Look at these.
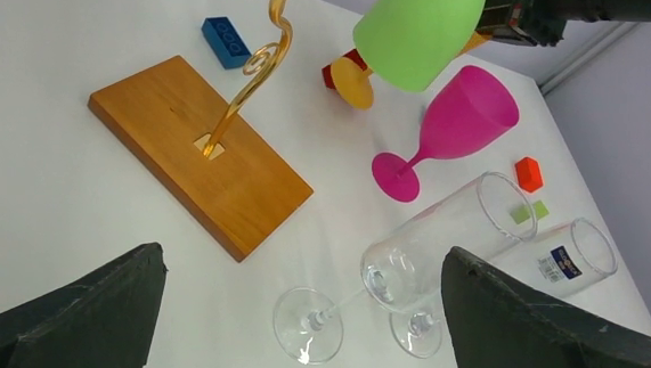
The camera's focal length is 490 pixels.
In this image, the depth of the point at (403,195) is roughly 63.3 cm.
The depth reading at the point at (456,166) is 73.0 cm.
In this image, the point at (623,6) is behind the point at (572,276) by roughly 6.2 cm.
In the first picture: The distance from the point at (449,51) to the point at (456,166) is 35.8 cm.
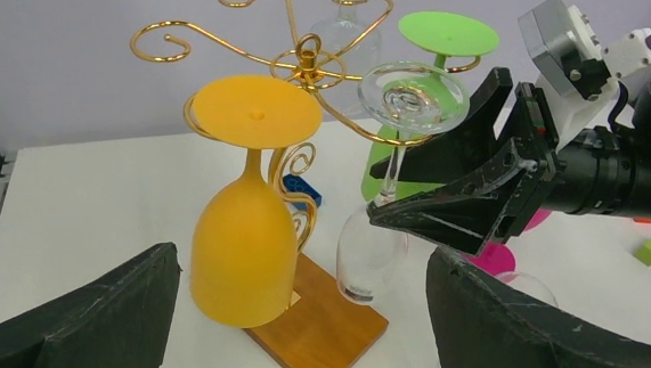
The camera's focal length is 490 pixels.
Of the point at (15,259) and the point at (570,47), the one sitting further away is the point at (15,259).
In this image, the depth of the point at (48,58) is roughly 67.1 cm.
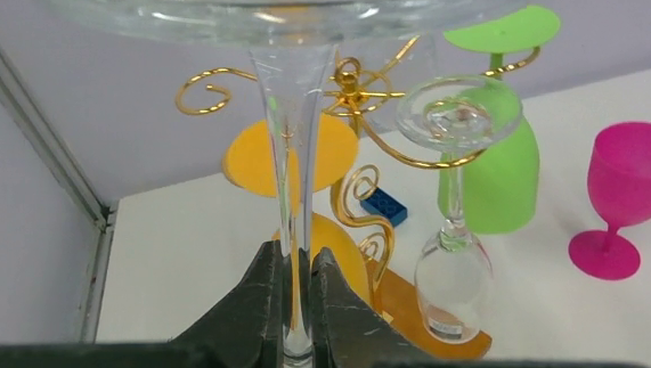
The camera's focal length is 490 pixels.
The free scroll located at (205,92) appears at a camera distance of 73.6 cm.
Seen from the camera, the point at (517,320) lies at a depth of 55.3 cm.
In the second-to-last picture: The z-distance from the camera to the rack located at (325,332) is 54.5 cm.
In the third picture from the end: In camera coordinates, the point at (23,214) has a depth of 38.1 cm.
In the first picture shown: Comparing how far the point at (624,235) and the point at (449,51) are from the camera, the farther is the point at (624,235).
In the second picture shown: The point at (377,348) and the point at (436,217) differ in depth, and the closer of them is the point at (436,217).
